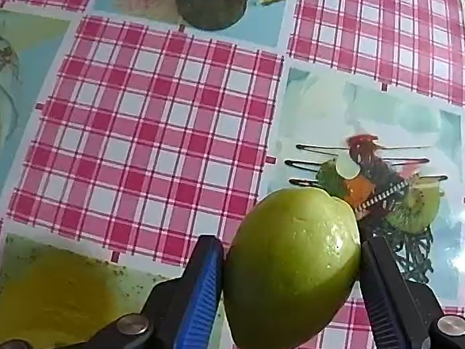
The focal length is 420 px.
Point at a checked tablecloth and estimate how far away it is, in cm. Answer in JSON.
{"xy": [158, 93], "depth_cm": 21.3}
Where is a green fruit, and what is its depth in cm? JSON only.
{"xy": [290, 273], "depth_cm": 10.1}
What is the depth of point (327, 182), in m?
0.216
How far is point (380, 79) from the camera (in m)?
0.246
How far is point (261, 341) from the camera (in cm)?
10.6
